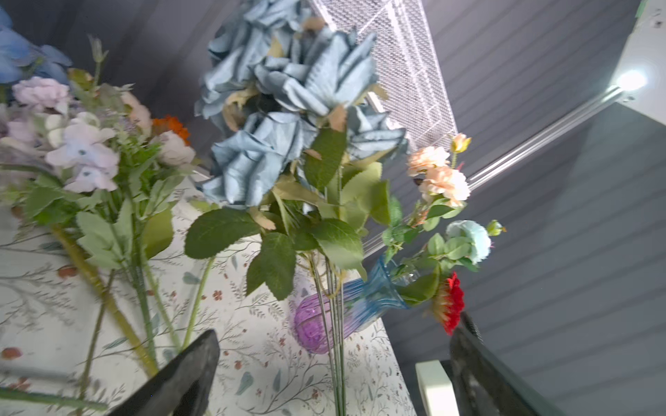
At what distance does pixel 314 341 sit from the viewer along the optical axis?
444 millimetres

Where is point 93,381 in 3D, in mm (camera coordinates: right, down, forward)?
(-231, 156, 224)

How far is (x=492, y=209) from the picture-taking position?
78.7 cm

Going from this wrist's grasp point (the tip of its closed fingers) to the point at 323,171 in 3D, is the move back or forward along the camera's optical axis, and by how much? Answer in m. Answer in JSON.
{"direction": "forward", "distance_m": 0.090}

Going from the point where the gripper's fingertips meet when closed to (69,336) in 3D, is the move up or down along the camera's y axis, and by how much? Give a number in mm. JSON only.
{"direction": "down", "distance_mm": 66}

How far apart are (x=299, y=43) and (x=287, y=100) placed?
0.140 ft

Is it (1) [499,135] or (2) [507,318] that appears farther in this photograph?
(1) [499,135]

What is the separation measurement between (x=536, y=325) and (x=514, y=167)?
459mm

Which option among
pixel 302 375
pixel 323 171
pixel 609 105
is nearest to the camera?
pixel 323 171

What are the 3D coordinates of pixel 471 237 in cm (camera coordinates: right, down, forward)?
(25.8, 5.1, 43.6)

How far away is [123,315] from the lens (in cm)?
25.4

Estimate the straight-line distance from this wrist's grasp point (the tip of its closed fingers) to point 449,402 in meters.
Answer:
0.133

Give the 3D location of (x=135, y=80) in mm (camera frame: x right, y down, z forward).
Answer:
(-322, -194, 379)

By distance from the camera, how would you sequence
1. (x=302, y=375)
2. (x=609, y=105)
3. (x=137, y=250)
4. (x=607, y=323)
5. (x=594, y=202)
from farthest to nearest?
1. (x=609, y=105)
2. (x=594, y=202)
3. (x=607, y=323)
4. (x=302, y=375)
5. (x=137, y=250)

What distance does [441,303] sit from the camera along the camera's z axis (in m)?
0.389

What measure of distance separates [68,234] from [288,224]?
24.9cm

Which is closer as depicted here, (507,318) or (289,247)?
(289,247)

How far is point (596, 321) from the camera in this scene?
0.567 m

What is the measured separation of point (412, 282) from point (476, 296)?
0.434 metres

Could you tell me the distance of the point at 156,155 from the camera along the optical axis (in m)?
0.258

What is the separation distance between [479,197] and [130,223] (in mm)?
935

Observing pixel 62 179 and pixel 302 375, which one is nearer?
pixel 62 179

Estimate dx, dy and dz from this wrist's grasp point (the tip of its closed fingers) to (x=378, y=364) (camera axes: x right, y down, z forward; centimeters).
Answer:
(12.5, 35.1, 54.4)

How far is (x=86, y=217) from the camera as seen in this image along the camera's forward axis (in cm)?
23.2

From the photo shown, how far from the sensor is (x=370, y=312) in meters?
0.425

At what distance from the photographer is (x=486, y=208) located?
2.615 feet

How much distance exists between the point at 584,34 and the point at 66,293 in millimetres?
1015
